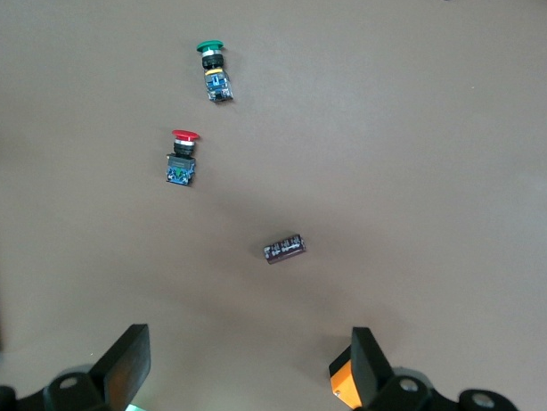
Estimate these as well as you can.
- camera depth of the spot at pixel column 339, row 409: 24.0 inches
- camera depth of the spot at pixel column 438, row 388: 23.3 inches
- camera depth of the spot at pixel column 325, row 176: 21.0 inches
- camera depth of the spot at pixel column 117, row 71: 20.4 inches
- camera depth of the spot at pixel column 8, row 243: 22.8 inches
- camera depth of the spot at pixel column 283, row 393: 23.9 inches
